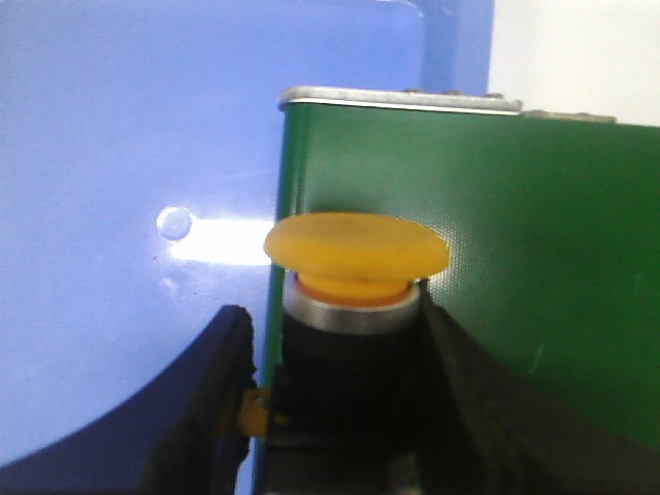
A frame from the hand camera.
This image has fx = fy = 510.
closest to lens, point (x=273, y=429) or point (x=192, y=331): Point (x=273, y=429)
point (x=607, y=386) compared to point (x=271, y=252), nearer: Point (x=271, y=252)
point (x=441, y=21) or point (x=625, y=141) farther away: Point (x=441, y=21)
3D dist point (x=607, y=386) to point (x=192, y=331): 17 cm
real distance point (x=438, y=230) to point (x=273, y=429): 11 cm
